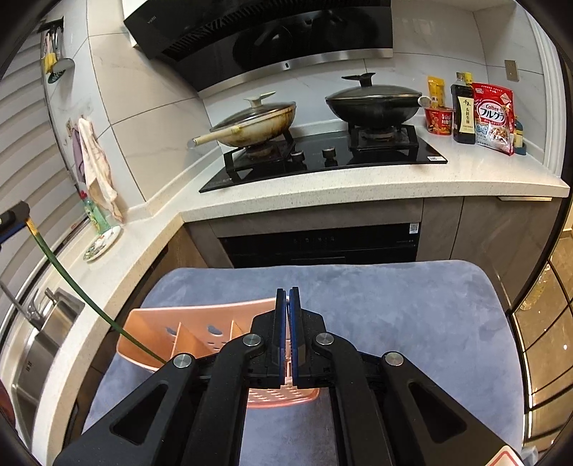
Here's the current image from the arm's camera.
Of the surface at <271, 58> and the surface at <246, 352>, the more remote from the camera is the surface at <271, 58>.
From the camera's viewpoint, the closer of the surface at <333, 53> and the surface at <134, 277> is the surface at <134, 277>.
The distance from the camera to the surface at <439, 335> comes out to 0.230m.
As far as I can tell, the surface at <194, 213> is 0.610m from the camera.
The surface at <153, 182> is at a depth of 0.670m.
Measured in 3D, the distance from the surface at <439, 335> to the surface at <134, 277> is 0.626m.
